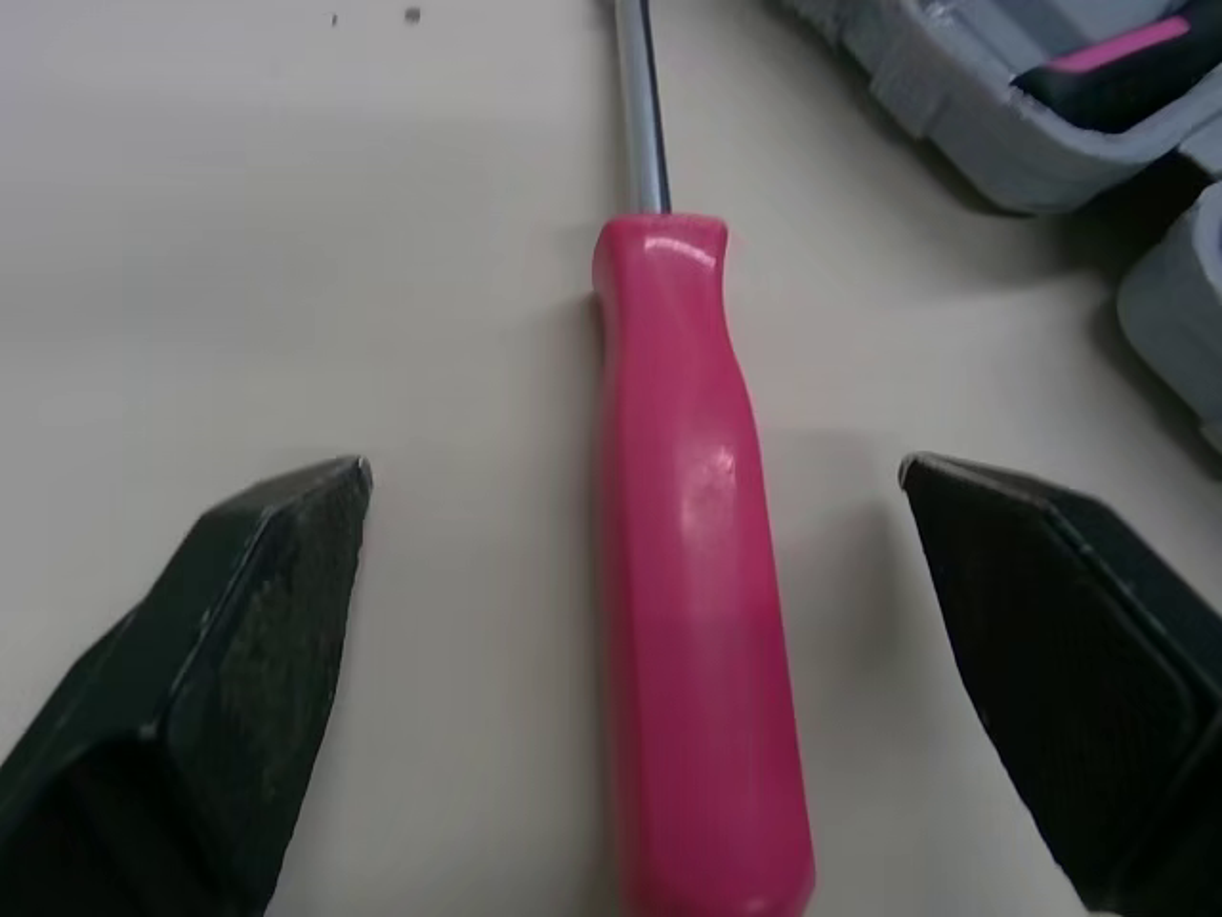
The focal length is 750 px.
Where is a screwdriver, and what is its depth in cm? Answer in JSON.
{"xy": [707, 763], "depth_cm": 7.6}
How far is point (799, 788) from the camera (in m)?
0.078
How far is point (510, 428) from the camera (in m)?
0.105
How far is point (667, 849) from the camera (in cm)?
7.4
